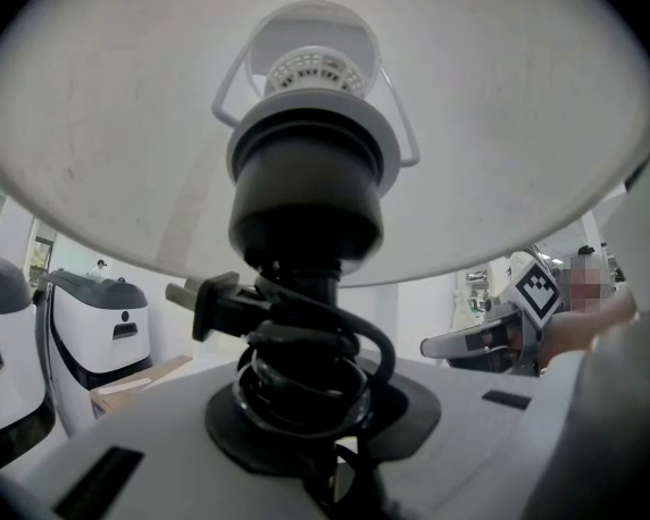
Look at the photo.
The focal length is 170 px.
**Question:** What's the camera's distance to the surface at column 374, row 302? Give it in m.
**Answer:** About 1.070m.

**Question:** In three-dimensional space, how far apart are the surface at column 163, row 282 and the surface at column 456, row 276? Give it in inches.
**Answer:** 88.8in

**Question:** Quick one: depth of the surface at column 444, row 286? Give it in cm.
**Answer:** 122.8cm or so.

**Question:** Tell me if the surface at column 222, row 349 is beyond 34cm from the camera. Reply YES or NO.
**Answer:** YES

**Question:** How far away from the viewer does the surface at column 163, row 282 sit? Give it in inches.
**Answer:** 34.8in from the camera.

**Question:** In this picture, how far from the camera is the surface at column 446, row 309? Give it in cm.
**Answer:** It's roughly 118.7cm from the lens.

